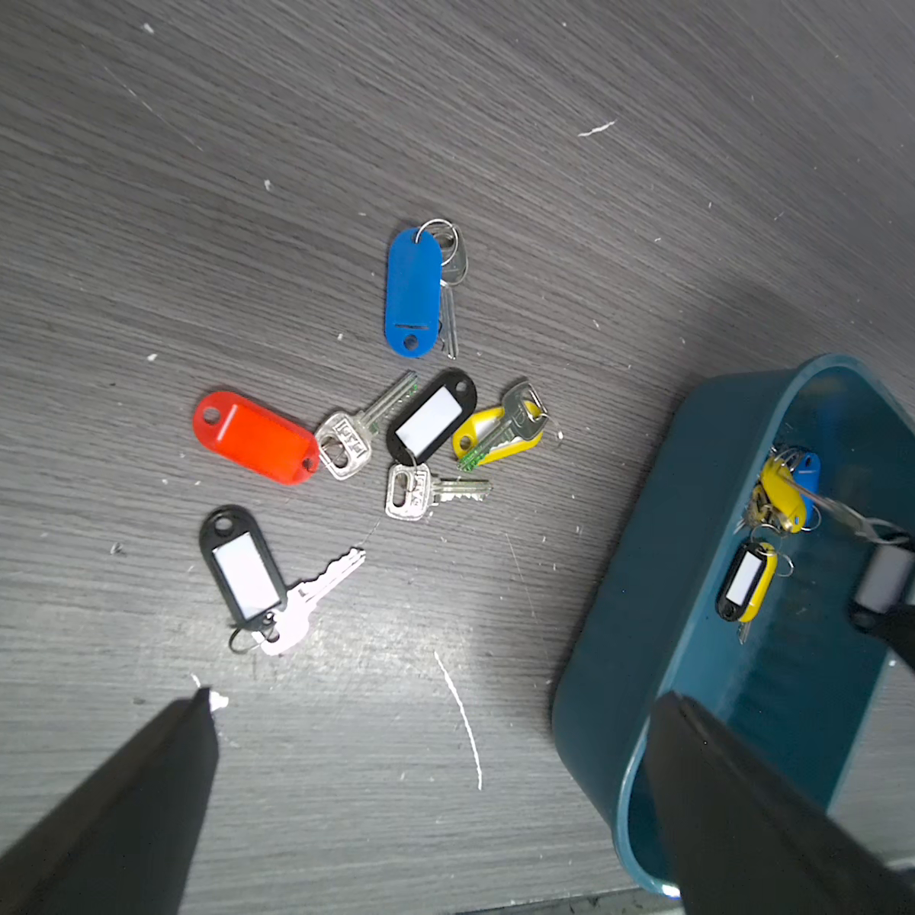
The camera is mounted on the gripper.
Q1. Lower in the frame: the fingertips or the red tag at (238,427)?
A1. In the frame, the fingertips appear lower than the red tag at (238,427).

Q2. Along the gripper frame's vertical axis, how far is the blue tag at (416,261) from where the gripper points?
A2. You'd move 0.055 m up.

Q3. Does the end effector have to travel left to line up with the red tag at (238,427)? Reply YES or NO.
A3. YES

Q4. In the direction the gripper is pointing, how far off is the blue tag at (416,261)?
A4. 0.156 m forward.

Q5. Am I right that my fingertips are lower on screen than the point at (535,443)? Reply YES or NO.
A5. YES.

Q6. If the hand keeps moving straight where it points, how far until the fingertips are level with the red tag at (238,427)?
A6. Close to 0.113 m.

